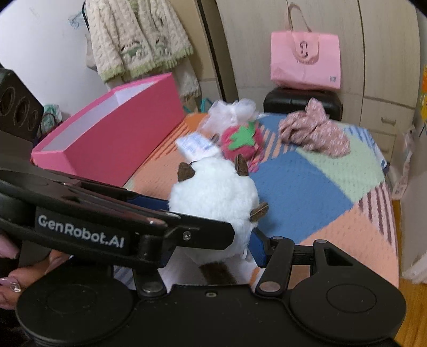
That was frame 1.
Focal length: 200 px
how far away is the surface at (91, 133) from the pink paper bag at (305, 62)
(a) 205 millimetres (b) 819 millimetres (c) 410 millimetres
b

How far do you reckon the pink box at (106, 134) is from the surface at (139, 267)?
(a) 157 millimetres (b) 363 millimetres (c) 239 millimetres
c

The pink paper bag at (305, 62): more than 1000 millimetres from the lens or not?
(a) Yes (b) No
b

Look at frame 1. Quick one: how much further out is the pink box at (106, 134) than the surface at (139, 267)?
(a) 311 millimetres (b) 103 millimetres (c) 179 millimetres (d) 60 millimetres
c

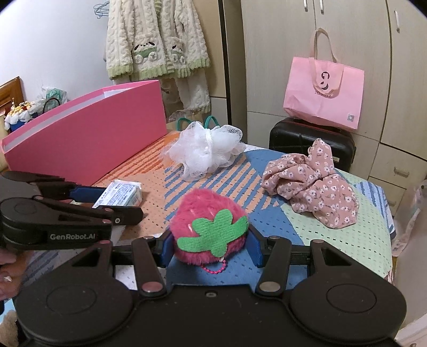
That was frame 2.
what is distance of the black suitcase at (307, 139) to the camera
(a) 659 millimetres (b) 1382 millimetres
a

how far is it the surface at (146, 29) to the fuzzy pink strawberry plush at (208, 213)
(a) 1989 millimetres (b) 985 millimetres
b

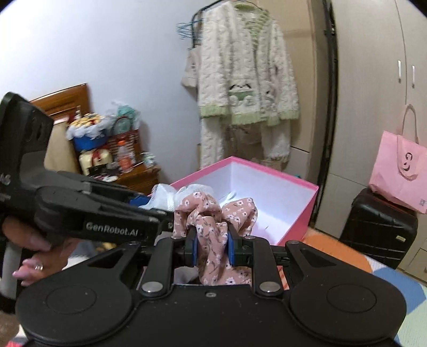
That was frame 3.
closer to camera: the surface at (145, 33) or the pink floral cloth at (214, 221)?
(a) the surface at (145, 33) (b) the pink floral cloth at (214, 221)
b

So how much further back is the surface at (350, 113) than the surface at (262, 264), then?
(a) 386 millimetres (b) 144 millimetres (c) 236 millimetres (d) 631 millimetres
d

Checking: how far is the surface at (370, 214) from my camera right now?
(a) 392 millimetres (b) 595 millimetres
b

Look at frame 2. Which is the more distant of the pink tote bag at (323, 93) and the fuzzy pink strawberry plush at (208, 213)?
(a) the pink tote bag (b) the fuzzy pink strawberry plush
a

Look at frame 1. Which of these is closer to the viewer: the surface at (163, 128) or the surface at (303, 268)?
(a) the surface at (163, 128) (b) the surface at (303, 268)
b

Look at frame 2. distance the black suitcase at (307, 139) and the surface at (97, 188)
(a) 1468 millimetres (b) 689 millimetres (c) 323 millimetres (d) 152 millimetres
b

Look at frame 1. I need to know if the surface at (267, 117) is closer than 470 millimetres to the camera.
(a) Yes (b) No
a

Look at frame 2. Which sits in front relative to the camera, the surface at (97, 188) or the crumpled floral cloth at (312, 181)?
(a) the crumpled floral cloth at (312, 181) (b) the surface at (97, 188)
a

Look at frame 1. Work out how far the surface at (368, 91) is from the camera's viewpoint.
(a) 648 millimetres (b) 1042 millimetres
a

